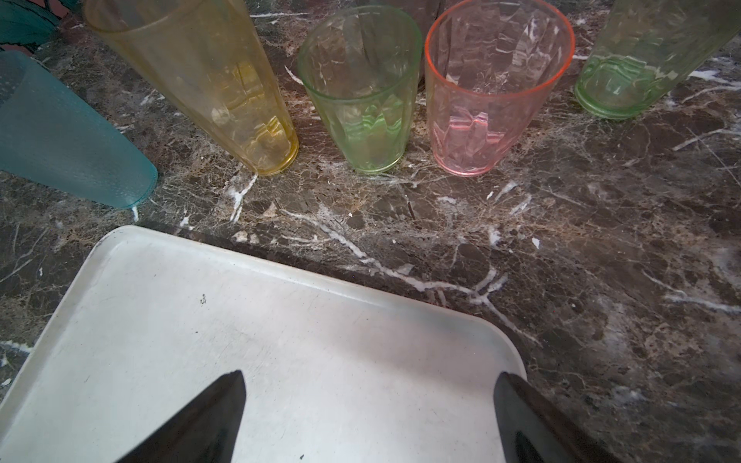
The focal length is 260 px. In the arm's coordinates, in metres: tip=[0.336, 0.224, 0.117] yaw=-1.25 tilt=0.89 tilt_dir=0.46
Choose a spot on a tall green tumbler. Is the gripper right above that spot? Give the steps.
Tall green tumbler: at (660, 37)
Spot straight below the gripper: (388, 374)
Offset right in the picture ≈ 0.191 m
Offset up in the picture ≈ 0.186 m
Picture right, in the arm's axes = (cos(yaw), sin(yaw)) = (cos(-1.25), sin(-1.25)) = (0.315, -0.949)
Picture up, in the arm's axes = (-sin(yaw), cos(yaw)) = (0.949, 0.315)
Move = offset right * picture right + offset up * picture up = 0.191 * (0.315, -0.949) + 0.186 * (0.949, 0.315) = (0.237, -0.123) m
Goal = tip + move = (0.336, 0.224) + (0.237, -0.123) = (0.573, 0.101) m
Distance to move = sqrt(0.237^2 + (-0.123)^2) = 0.267 m
Lined up (within 0.02 m)? 0.267 >= 0.02, so no
